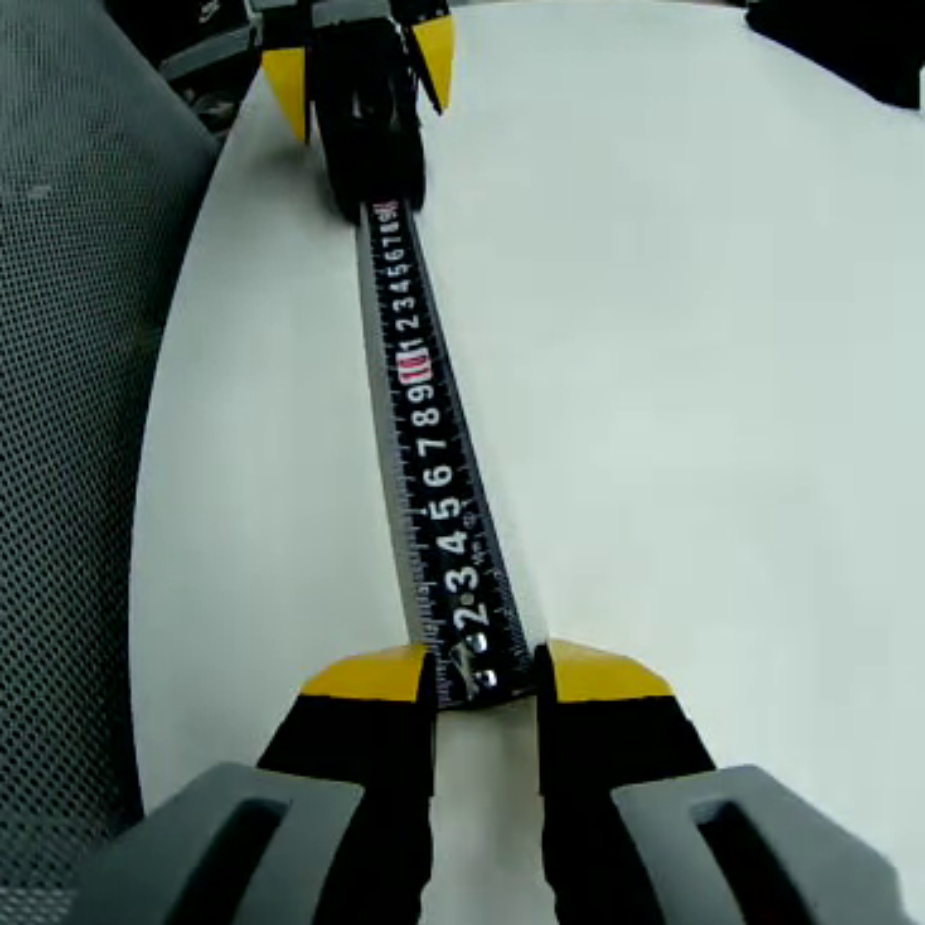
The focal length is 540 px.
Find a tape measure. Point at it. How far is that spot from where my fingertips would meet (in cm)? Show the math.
Where the fingertips would meet: at (488, 643), depth ~ 12.5 cm
Tape measure: at (447, 553), depth ~ 13.2 cm
Forward = object depth - fingertip depth = 13.2 - 12.5 = 0.7 cm
Right of the fingertips ~ -1.0 cm
Down from the fingertips ~ -2.2 cm
Straight-line distance = sqrt(forward**2 + right**2 + down**2) = sqrt(0.7**2 + (-1.0)**2 + (-2.2)**2) = 2.5 cm
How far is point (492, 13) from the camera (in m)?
0.471
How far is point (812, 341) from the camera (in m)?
0.182
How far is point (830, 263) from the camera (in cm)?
20.8
